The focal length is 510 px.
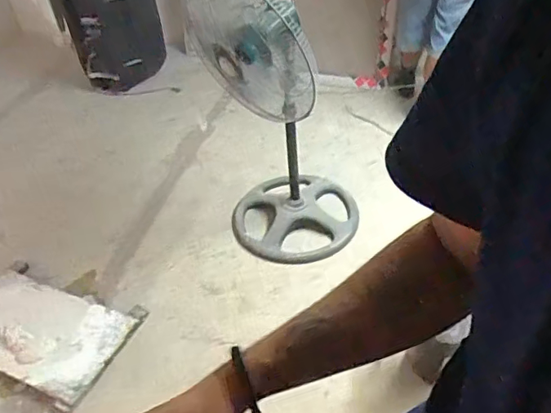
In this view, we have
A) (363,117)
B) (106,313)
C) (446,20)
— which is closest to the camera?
(106,313)

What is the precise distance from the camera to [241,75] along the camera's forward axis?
56.91 inches

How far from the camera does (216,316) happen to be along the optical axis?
1.629m

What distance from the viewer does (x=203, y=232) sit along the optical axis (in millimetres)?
2080

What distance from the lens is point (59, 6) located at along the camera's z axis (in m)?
2.194

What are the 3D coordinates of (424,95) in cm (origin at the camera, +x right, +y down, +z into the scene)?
(10.1, -7.4, 33.6)

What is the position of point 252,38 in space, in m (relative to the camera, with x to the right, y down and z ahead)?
(-0.061, -0.452, 1.351)

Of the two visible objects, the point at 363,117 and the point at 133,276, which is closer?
the point at 133,276

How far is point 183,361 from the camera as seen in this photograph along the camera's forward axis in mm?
1532

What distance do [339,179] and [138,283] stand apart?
907 millimetres

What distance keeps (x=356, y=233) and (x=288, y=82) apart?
645mm

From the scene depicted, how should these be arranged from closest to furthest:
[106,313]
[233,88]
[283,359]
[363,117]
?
1. [283,359]
2. [233,88]
3. [106,313]
4. [363,117]

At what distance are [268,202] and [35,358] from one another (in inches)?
37.69

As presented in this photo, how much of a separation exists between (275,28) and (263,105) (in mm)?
264

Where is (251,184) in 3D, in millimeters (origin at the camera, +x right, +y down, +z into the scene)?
(-98, -94, 2104)

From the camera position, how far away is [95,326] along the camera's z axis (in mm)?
1586

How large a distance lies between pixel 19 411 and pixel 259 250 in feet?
2.819

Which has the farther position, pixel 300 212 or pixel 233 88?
pixel 300 212

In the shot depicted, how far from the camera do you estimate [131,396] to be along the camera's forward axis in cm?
144.7

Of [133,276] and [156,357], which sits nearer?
[156,357]

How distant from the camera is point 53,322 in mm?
1577

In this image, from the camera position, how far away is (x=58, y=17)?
230.3 centimetres

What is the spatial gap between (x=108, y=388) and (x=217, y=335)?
33.9 cm
